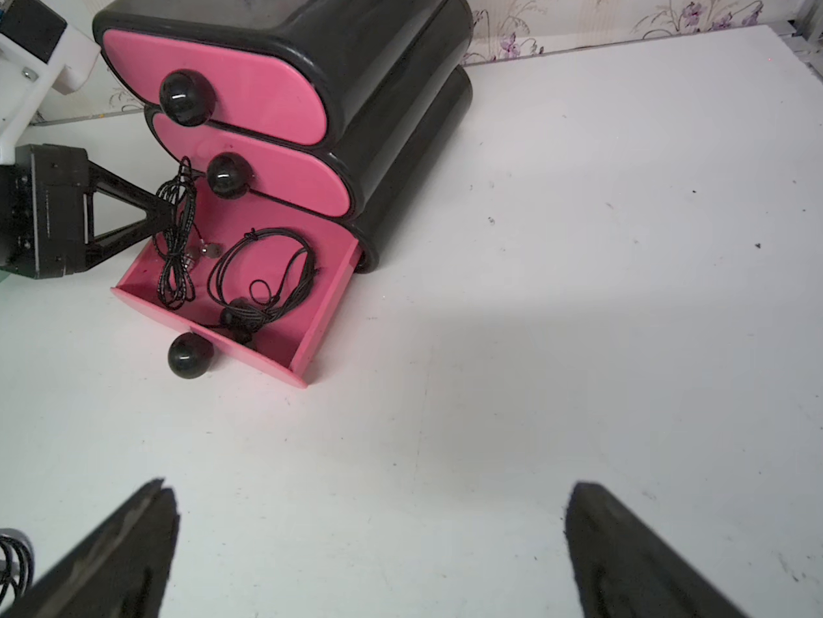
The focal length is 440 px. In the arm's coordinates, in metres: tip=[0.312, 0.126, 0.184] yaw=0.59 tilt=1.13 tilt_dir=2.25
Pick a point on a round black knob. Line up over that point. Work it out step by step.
Round black knob: at (187, 94)
Spot straight below the gripper: (424, 576)
Gap right in the picture ~ -0.107 m
Gap up in the picture ~ 0.203 m
Picture right, in the arm's axes = (cos(yaw), sin(yaw)) = (cos(0.59), sin(0.59)) = (0.831, 0.556)
Picture up, in the arm's axes = (-sin(yaw), cos(yaw)) = (-0.556, 0.831)
Move = gap right * picture right + gap up * picture up = -0.107 * (0.831, 0.556) + 0.203 * (-0.556, 0.831) = (-0.202, 0.109) m
Goal = tip + move = (0.312, 0.126) + (-0.202, 0.109) = (0.110, 0.235) m
Length of the move = sqrt((-0.202)**2 + 0.109**2) = 0.230 m
Lined up before the move (within 0.02 m)? 0.230 >= 0.02, so no
